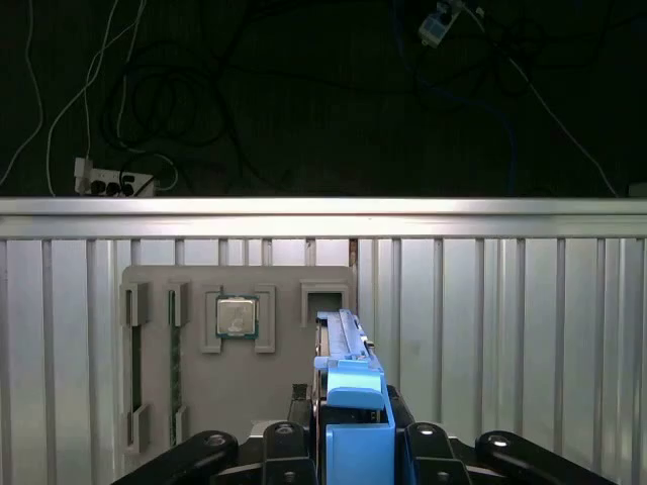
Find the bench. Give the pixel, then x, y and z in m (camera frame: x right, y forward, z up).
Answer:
(505, 333), at (0.175, 0.382, -0.083)

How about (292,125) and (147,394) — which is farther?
(292,125)

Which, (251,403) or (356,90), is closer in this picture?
(251,403)

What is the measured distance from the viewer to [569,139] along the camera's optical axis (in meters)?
1.243

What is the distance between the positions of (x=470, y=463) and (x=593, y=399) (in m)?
0.376

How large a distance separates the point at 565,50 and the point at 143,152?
1.332m

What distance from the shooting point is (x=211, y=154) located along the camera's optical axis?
3.901 feet

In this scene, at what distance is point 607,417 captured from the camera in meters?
0.389

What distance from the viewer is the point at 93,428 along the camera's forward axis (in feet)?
1.205

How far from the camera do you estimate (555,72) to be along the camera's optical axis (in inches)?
48.51

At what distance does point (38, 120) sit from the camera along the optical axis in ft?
3.845

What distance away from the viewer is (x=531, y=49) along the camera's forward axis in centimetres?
122.4

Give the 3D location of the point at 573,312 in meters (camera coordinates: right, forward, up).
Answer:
(0.243, 0.384, -0.063)

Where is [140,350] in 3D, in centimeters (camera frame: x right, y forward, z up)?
(-16.4, 35.5, -9.1)

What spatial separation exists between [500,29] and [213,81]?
89.0cm

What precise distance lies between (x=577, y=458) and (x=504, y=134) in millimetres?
1058

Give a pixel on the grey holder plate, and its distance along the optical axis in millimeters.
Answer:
(238, 404), 361 millimeters

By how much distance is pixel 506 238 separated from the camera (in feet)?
1.243

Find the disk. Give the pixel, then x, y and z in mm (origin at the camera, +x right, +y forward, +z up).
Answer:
(346,369), at (8, 141, -43)

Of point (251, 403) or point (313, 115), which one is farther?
point (313, 115)
